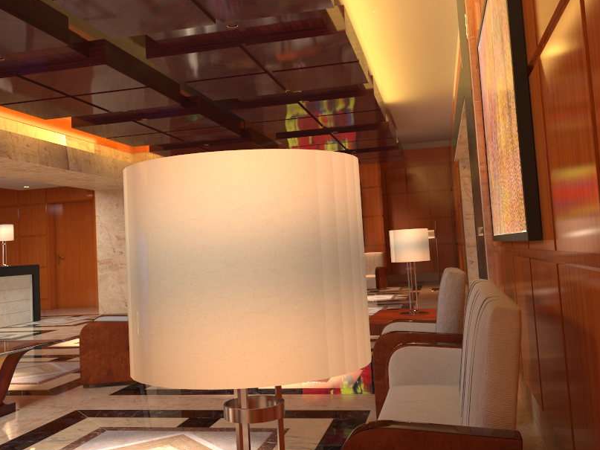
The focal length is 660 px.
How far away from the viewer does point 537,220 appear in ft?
9.37

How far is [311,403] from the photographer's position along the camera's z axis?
4.99 metres

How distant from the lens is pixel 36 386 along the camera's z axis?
20.5ft

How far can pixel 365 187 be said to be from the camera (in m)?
18.2

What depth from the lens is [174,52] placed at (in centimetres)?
690

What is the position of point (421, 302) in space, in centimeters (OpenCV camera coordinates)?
(236, 149, 1293)

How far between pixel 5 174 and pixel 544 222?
34.4 ft

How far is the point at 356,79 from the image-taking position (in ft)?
27.7

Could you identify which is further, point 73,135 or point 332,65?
point 73,135

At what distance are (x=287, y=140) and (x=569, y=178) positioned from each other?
1083 cm

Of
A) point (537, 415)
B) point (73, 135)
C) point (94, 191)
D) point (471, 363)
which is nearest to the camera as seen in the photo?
point (471, 363)

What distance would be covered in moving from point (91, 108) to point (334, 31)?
165 inches

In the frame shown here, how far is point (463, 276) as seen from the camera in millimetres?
4208

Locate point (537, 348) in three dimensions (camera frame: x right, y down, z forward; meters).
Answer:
(1.18, 0.61, 3.35)

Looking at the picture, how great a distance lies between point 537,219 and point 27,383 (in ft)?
17.6

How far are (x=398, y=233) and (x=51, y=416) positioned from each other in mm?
3129

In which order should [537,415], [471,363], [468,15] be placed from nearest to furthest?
[471,363]
[537,415]
[468,15]

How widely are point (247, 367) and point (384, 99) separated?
1340cm

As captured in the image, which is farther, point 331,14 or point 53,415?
point 331,14

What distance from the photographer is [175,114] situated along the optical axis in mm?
9969

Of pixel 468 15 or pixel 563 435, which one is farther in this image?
pixel 468 15

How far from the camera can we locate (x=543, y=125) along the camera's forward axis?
261 centimetres

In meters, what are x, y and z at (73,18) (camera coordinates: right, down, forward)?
(-2.81, -2.56, 7.98)
